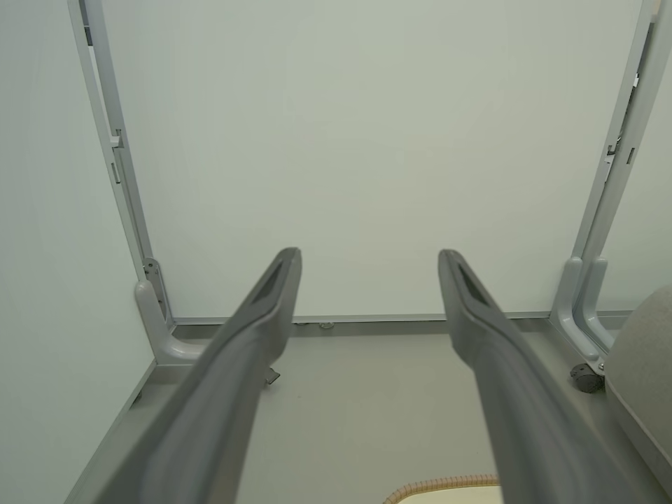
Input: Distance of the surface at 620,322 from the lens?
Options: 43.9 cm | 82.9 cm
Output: 82.9 cm
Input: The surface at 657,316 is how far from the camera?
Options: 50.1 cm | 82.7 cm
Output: 50.1 cm
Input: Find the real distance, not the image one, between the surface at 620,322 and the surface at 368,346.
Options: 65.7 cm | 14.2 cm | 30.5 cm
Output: 65.7 cm
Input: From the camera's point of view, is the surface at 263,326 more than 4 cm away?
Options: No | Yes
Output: Yes
